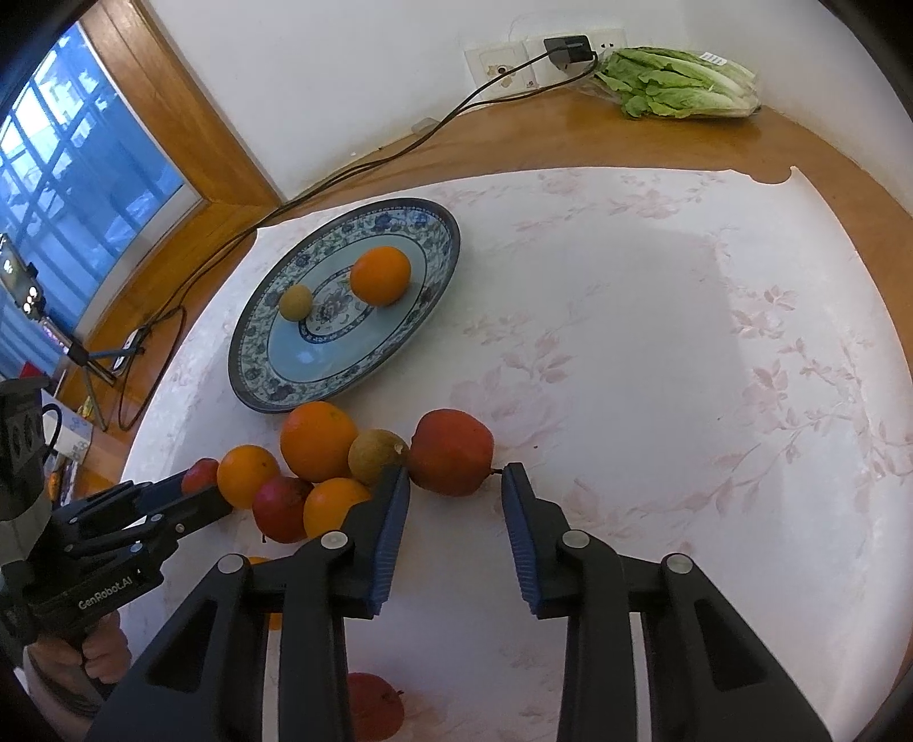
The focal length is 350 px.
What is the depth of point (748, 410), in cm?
10.2
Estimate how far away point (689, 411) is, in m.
0.114
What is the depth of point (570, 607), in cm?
6.4
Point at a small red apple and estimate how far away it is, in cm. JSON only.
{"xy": [201, 475], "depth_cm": 15.3}
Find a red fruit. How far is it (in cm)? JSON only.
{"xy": [280, 498], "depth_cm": 12.6}
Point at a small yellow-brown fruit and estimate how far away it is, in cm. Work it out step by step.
Location: (375, 449)
Edge pixels: (350, 471), (398, 436)
Apparent span = √((398 - 350)² + (471 - 436)²) = 59 px
Actual span ≈ 2.4 cm
Depth = focal length × actual span / apparent span = 350 × 2.4 / 59 = 14.2 cm
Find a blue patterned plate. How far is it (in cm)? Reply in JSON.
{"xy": [283, 364], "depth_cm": 20.3}
